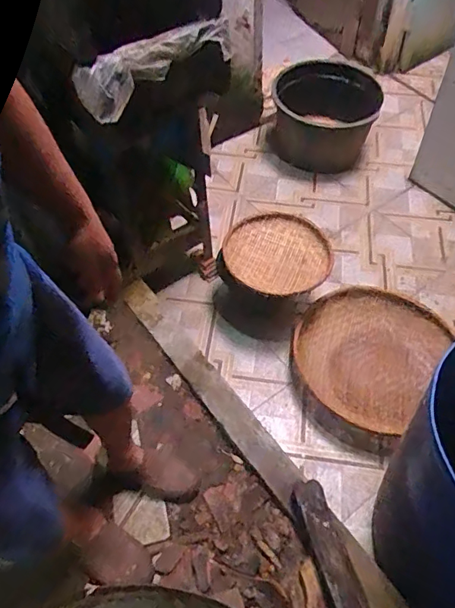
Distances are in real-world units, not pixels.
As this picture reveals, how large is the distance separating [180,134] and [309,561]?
1160 millimetres

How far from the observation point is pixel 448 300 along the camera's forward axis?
5.818 feet

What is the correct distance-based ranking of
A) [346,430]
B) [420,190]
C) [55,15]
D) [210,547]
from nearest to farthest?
[55,15]
[210,547]
[346,430]
[420,190]

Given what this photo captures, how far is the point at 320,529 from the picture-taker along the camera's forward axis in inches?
43.68

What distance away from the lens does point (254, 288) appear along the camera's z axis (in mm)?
1529

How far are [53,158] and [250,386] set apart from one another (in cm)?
114.1

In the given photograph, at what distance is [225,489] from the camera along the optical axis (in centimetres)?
125.1

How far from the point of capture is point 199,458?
1297 mm

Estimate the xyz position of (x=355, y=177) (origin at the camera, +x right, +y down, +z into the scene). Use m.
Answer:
(0.610, -0.601, 2.275)

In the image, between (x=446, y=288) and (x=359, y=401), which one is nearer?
(x=359, y=401)

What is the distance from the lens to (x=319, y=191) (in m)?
2.12

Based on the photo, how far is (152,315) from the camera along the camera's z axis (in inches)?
60.70

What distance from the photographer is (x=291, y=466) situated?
1.24 m

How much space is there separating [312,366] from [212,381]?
16.46 inches

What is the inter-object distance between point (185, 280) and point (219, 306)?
16.4cm

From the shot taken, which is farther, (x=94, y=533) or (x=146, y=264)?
(x=146, y=264)

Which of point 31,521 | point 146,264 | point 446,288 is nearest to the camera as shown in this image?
point 31,521

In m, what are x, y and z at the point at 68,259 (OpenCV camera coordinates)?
(-0.220, -0.061, 0.660)

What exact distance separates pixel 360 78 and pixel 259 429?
159.1 centimetres

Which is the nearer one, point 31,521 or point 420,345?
point 31,521

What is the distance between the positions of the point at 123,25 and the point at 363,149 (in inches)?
59.30

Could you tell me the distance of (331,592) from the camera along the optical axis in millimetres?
1031

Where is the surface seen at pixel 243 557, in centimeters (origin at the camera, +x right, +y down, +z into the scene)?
(3.9, 60.2, 113.8)
